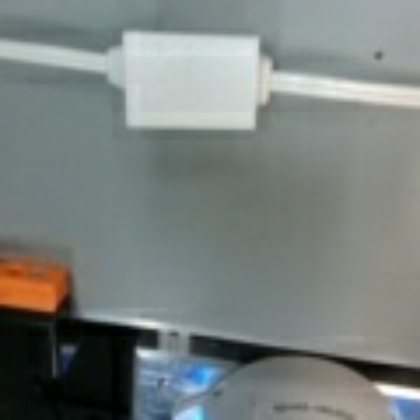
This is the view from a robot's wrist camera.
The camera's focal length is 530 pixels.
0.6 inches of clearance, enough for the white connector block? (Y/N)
N

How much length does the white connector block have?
1.7 inches

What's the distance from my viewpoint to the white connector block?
6.9 inches

